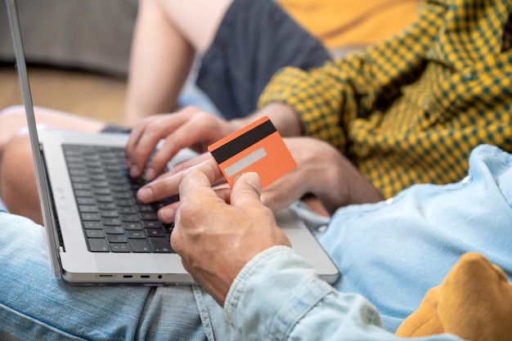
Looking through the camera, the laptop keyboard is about 105.4 cm away.
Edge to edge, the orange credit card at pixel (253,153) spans 8.3 cm.
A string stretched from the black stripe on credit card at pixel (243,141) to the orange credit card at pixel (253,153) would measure 1.8 cm.
